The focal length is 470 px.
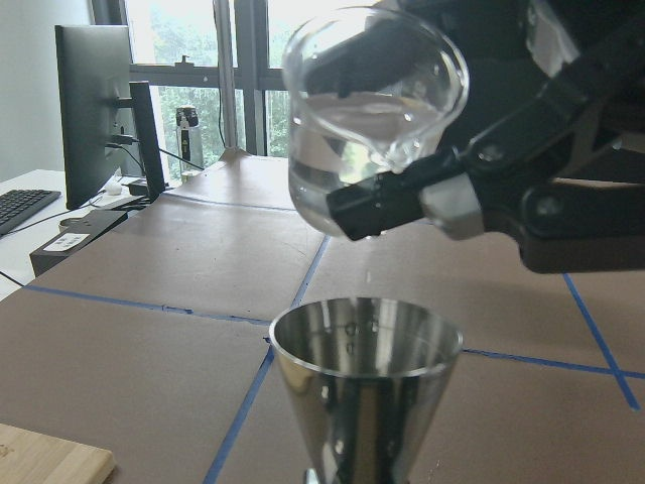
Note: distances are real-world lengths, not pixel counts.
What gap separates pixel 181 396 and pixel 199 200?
0.609 metres

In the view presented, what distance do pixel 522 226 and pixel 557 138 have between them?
24mm

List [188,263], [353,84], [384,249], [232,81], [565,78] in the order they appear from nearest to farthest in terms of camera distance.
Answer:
[565,78] → [353,84] → [188,263] → [384,249] → [232,81]

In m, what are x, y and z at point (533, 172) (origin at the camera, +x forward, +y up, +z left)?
(0.118, 0.018, -0.053)

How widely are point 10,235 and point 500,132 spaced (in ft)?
4.046

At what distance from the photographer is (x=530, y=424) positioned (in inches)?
18.41

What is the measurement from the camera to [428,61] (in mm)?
135

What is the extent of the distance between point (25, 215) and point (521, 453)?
120.7 centimetres

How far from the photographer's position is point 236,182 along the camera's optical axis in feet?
3.796

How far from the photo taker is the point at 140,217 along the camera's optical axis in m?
0.933

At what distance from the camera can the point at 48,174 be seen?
149.5 cm

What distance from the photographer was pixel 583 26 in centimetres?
12.4

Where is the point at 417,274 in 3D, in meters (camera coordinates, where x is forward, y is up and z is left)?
(0.747, -0.048, -0.151)

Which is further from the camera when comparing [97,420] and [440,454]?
[97,420]

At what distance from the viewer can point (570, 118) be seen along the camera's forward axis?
0.114 meters

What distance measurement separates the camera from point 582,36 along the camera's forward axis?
0.123 metres

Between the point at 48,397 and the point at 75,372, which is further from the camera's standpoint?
the point at 75,372

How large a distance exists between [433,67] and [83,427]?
0.473m

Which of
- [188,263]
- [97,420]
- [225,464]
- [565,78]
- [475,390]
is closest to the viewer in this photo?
[565,78]

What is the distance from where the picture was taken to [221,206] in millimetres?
1003

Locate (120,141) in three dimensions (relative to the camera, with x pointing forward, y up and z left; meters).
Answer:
(1.086, 0.239, 0.470)

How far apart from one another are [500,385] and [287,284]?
1.078ft

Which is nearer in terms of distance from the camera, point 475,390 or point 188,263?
point 475,390
